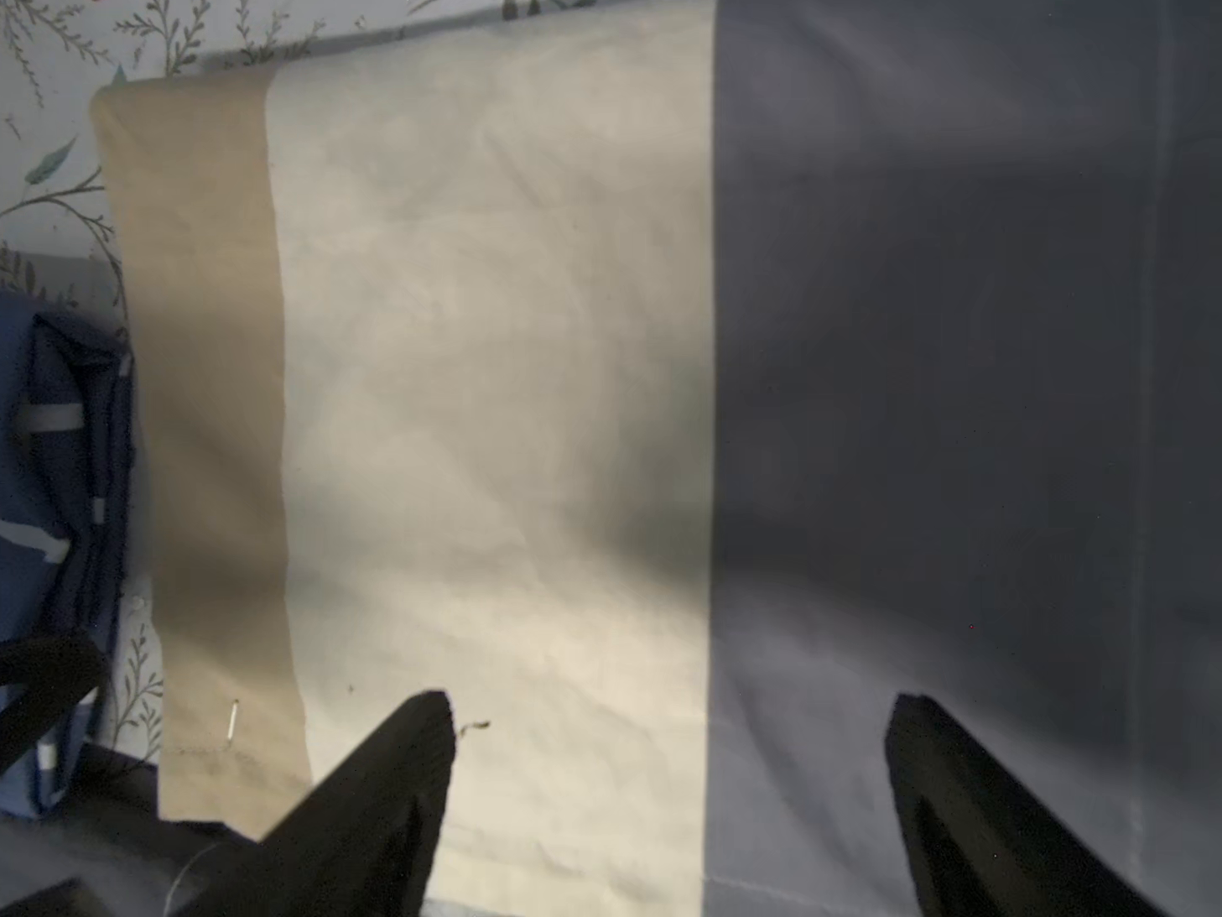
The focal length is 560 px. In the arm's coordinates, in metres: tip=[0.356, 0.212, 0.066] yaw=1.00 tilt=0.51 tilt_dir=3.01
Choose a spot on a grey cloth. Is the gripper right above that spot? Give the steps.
Grey cloth: pixel (1015, 153)
Spot straight below the gripper: (724, 638)
Error right in the image ≈ 0.059 m
Error up in the image ≈ 0.097 m
Image right, in the arm's axes = (cos(yaw), sin(yaw)) = (cos(1.00), sin(1.00)) = (0.540, 0.841)
Image up, in the arm's axes = (-sin(yaw), cos(yaw)) = (-0.841, 0.540)
Move = error right × image right + error up × image up = 0.059 × (0.540, 0.841) + 0.097 × (-0.841, 0.540) = (-0.050, 0.102) m
New position = tip + move = (0.356, 0.212) + (-0.050, 0.102) = (0.306, 0.314) m
Length of the move = √((-0.050)² + 0.102²) = 0.114 m
Lined up (within 0.02 m)? 0.114 ≥ 0.02, so no
